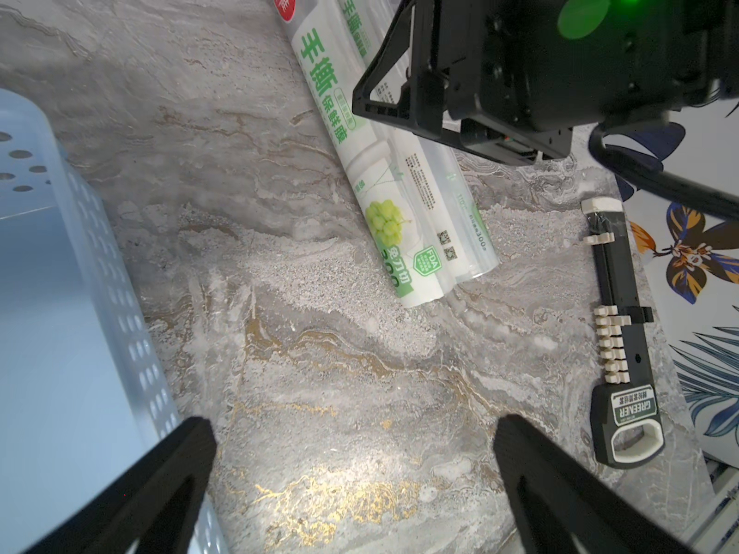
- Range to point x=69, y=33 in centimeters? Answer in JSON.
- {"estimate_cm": 19.5}
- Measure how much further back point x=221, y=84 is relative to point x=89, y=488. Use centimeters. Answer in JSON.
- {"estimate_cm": 5.3}
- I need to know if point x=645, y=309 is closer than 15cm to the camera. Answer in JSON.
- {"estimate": false}
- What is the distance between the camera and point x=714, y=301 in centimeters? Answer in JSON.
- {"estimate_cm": 42.9}
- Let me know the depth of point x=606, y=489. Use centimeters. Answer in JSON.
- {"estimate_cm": 6.9}
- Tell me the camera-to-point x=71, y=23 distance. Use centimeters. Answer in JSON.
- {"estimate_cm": 19.6}
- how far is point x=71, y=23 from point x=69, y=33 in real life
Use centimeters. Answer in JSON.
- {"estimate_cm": 0.8}
